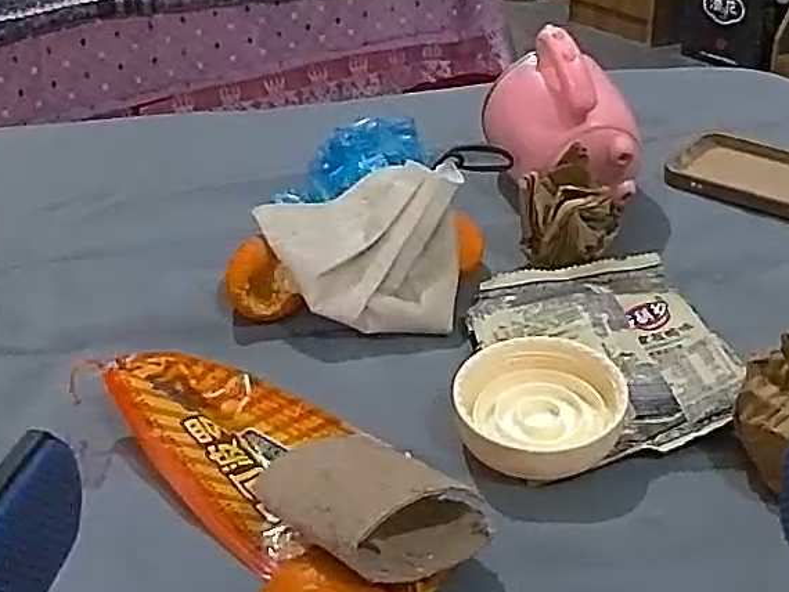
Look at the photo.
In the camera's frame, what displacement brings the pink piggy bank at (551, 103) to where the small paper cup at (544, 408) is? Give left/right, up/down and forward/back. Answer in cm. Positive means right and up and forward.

-2.2, -12.4, -13.7

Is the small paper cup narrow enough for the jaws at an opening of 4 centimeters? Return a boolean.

False

